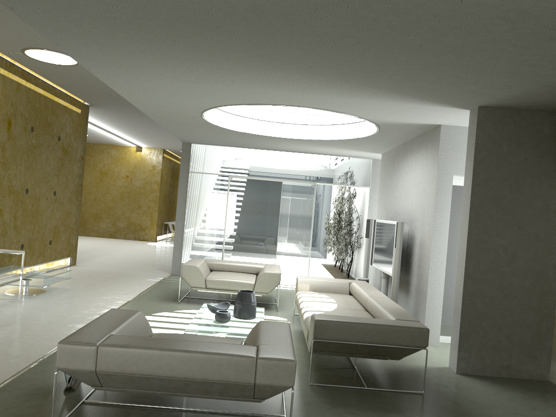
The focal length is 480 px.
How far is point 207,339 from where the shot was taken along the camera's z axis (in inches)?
149

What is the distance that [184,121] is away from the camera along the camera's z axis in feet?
23.7

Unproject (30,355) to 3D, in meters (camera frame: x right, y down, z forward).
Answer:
(-2.22, 1.32, 4.31)

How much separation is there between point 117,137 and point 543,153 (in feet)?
41.3

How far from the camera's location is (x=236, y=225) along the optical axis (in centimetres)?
979

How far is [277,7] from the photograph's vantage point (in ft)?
9.51

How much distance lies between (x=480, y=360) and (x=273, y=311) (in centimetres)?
306

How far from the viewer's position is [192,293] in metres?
7.94

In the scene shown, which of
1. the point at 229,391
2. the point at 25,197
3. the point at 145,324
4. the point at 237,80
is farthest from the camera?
the point at 25,197

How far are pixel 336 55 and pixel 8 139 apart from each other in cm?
559

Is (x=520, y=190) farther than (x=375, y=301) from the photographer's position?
No

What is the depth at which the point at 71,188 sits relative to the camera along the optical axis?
9.46 metres

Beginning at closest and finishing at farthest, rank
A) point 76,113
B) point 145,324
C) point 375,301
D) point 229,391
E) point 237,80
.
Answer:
point 229,391 < point 145,324 < point 237,80 < point 375,301 < point 76,113

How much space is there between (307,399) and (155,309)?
3.30 meters

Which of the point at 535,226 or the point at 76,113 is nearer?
the point at 535,226

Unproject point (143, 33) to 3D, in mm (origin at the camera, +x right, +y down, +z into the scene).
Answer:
(-991, -1288, 3552)

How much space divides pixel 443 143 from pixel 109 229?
13.6 meters

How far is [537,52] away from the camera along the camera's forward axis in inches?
128

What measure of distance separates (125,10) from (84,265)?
7892 mm

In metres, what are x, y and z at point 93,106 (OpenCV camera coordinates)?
(-3.80, -2.11, 9.91)

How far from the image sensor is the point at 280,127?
7.97m

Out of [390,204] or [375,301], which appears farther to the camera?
[390,204]

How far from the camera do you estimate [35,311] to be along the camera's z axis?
588 centimetres
